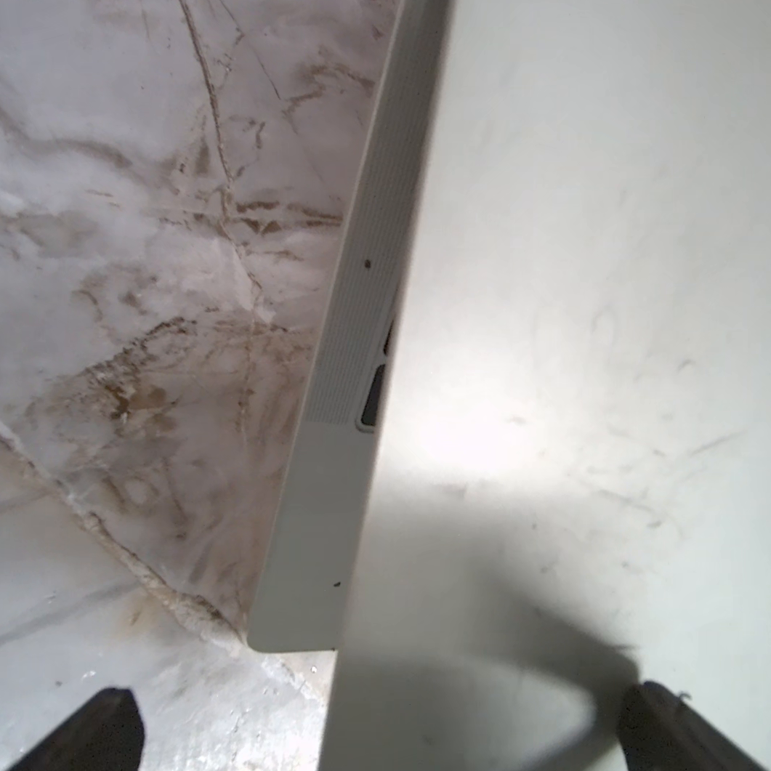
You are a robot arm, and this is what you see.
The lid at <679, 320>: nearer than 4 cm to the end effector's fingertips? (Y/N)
N.
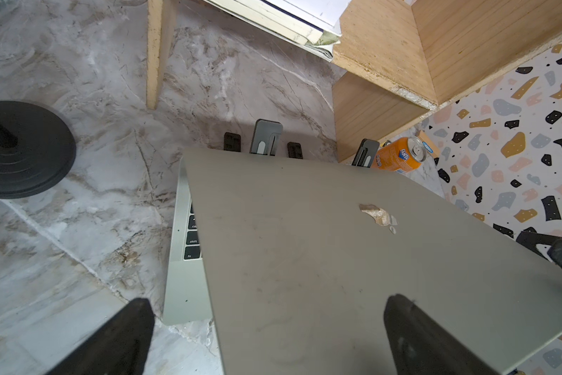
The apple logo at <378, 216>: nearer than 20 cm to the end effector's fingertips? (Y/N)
Y.
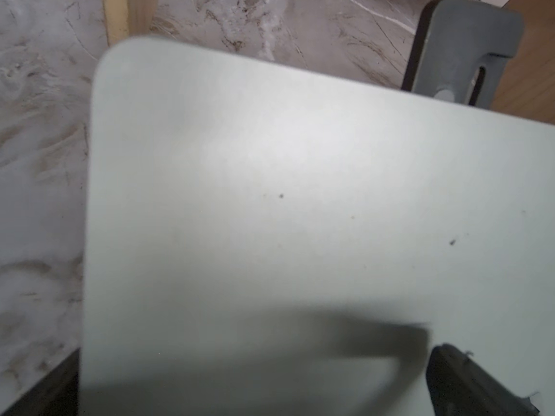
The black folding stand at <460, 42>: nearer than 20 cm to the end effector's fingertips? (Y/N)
Y.
